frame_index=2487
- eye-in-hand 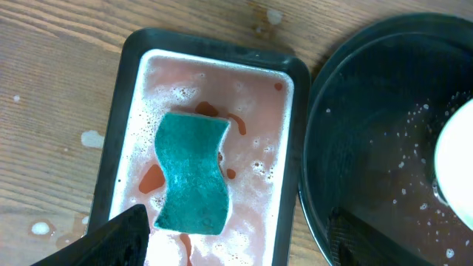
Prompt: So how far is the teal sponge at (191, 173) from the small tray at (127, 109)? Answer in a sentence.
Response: I get 9.7 cm.

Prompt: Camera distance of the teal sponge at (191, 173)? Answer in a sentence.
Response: That's 23.3 cm.

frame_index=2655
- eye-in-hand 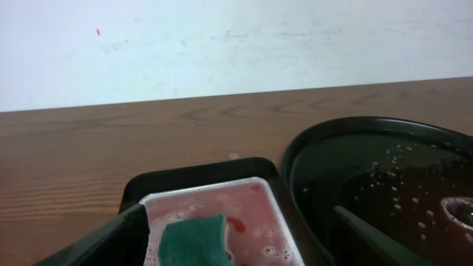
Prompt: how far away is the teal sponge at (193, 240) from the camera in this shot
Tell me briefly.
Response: Looks like 23.5 cm.

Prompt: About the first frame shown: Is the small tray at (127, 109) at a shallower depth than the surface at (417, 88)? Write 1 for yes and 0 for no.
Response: 1

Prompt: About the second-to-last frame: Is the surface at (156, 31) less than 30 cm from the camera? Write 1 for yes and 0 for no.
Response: 1

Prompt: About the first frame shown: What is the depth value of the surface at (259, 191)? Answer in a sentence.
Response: It's about 26.2 cm away.

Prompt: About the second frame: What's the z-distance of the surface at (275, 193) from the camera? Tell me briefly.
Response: Approximately 31.0 cm.

